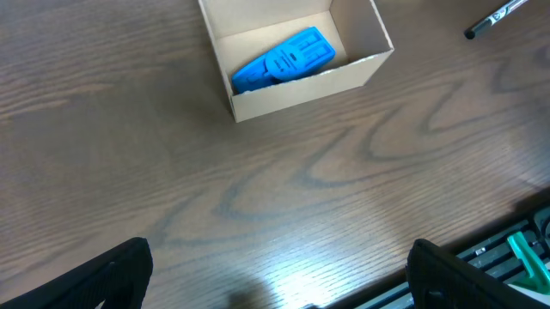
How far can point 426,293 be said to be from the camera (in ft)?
0.28

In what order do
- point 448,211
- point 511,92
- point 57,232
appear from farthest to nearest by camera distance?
1. point 511,92
2. point 448,211
3. point 57,232

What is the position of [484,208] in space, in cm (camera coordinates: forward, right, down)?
(38.5, 28.8, 7.4)

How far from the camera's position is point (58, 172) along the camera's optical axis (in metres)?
0.36

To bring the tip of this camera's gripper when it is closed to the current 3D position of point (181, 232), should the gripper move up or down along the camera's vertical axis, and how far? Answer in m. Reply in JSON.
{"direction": "down", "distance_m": 0.065}

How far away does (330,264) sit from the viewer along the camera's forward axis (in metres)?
0.36

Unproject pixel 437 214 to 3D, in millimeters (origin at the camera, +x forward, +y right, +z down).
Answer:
(379, 220, 81)

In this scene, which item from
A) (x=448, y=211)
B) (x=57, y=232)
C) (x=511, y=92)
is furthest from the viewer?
(x=511, y=92)

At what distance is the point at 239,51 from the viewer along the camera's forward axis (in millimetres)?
401

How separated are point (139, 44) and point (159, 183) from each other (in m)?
0.20

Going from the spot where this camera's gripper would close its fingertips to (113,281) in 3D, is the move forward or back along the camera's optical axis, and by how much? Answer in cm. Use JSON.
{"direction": "back", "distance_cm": 2.0}

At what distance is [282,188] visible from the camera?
1.220ft

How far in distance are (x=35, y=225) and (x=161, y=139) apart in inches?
7.24

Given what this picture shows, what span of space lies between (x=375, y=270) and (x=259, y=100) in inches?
10.33

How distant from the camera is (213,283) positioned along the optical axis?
1.133 feet

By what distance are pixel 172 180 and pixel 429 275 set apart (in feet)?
1.10

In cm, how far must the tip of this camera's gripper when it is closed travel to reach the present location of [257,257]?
27.8

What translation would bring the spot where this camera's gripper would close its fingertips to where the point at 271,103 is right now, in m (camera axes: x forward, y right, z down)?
(0.252, -0.007, -0.098)

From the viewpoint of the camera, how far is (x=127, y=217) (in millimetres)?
353

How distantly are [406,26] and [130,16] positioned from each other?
415mm

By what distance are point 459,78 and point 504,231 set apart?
0.737ft

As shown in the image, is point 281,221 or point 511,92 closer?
point 281,221

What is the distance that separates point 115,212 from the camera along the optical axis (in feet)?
1.16

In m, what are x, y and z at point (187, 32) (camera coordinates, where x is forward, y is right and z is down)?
(0.402, -0.130, -0.178)

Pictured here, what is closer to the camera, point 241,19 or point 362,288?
point 362,288

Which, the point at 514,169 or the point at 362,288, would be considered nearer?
the point at 362,288

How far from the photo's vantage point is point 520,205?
389 mm
